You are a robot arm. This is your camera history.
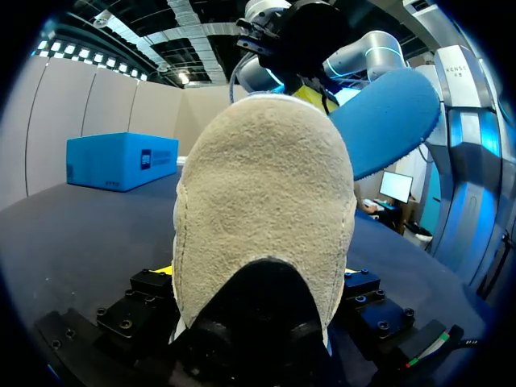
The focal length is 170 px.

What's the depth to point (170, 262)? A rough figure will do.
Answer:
about 145mm
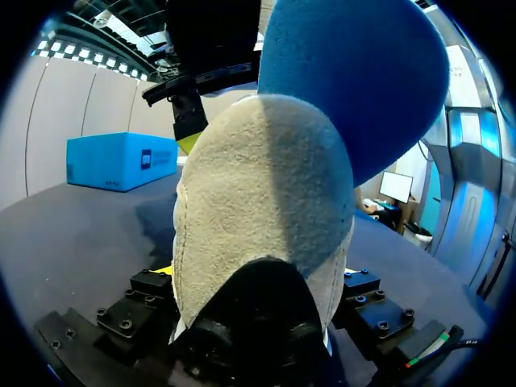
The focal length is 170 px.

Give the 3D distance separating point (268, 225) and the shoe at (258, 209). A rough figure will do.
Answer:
about 6mm
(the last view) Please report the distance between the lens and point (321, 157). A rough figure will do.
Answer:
about 56mm
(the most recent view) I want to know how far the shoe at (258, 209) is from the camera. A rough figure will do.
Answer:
about 58mm
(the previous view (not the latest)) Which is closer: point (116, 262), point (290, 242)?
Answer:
point (290, 242)
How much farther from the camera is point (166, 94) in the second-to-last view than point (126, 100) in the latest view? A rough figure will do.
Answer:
507mm
